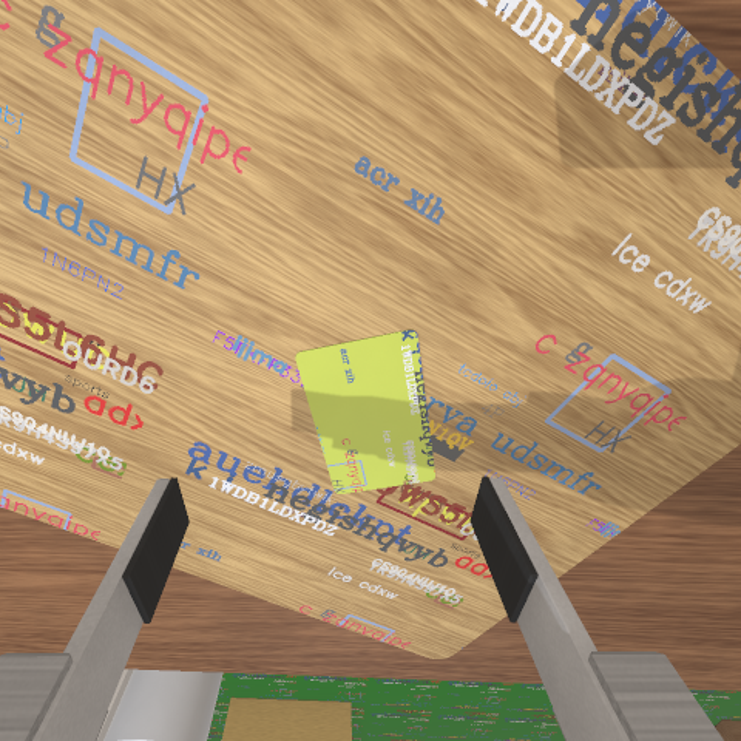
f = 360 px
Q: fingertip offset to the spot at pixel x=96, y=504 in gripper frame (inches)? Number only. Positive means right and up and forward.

-5.2, -2.8, +2.3

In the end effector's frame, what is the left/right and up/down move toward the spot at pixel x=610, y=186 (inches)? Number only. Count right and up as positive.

+3.9, +3.5

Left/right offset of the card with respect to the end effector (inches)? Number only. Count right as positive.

+0.8

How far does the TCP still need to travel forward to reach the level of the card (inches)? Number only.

2.3

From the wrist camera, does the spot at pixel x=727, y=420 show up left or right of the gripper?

right

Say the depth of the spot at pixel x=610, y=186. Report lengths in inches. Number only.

5.1

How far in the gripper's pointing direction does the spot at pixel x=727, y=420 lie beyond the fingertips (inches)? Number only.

2.1

